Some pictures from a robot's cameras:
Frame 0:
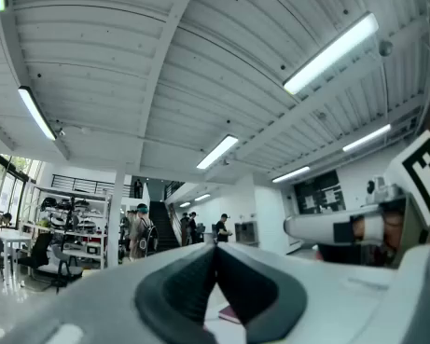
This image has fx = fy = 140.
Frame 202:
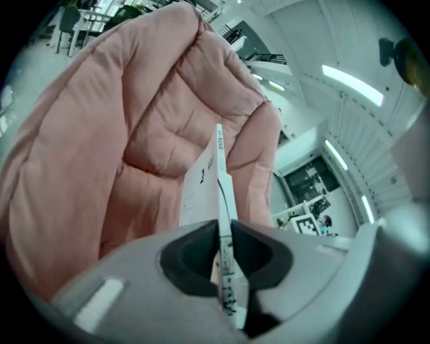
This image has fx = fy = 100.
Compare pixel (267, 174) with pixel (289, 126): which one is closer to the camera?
pixel (267, 174)
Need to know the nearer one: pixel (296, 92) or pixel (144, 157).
pixel (144, 157)
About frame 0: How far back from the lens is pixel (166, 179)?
12.5 ft
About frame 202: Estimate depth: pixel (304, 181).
13.4 ft
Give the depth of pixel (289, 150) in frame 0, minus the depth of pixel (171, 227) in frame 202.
9.9 ft
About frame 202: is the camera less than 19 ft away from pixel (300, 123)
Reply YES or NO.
YES
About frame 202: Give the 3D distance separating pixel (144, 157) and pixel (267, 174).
1.4 ft
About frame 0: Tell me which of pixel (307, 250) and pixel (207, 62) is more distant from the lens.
pixel (307, 250)
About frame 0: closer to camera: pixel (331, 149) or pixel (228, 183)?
pixel (331, 149)
